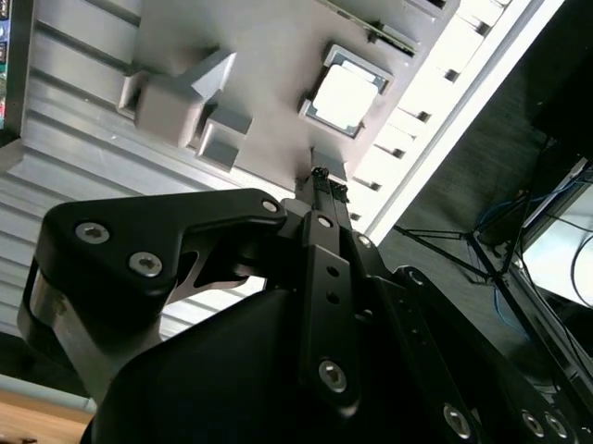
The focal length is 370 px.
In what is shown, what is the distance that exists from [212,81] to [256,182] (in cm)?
12.5

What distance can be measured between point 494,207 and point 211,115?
129.3cm

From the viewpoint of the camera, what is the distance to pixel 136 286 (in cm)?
6.7

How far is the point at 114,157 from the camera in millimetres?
357

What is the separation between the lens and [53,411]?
83.3 cm

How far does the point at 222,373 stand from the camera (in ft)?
0.204

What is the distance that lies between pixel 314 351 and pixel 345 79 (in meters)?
0.267

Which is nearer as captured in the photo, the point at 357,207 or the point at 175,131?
the point at 175,131

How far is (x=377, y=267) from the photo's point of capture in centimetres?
11.3

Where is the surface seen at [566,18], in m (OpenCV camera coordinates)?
(0.762, -0.566, 1.021)

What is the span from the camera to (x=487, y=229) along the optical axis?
134.1 cm

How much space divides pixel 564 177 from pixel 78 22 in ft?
3.857

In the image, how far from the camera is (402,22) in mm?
284

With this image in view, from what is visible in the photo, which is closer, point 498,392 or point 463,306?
point 498,392

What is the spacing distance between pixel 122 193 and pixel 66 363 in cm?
32.7

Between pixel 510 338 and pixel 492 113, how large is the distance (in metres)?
1.099

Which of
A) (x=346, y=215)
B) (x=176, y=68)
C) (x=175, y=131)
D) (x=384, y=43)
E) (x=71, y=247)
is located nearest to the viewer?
(x=71, y=247)

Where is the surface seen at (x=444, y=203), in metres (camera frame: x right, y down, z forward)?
(0.544, -0.059, 1.337)

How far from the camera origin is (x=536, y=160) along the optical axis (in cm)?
121.5

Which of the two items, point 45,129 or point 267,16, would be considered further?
point 45,129

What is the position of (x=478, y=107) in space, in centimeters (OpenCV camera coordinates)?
(16.3, -10.0, 32.4)

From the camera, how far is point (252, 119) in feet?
1.074

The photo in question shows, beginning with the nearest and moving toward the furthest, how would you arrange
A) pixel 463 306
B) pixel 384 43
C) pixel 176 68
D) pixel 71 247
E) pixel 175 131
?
pixel 71 247, pixel 175 131, pixel 384 43, pixel 176 68, pixel 463 306
